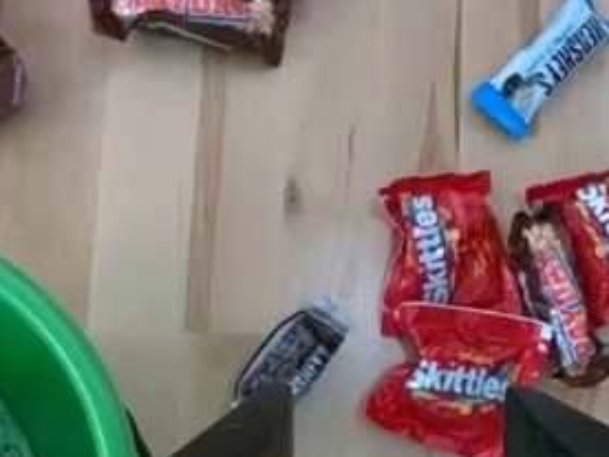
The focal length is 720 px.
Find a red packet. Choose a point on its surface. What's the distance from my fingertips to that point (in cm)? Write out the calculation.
Where the fingertips would meet: pixel (403, 417), depth: about 11.0 cm
Red packet: pixel (479, 349), depth: about 33.7 cm
Ahead = object depth - fingertip depth = 33.7 - 11.0 = 22.7 cm
Right of the fingertips: about 5.7 cm
Down from the fingertips: about 0.8 cm
Total distance = sqrt(ahead^2 + right^2 + down^2) = sqrt(22.7^2 + 5.7^2 + 0.8^2) = 23.4 cm
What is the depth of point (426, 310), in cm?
33.7
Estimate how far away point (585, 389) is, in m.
0.363
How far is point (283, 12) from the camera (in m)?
0.347
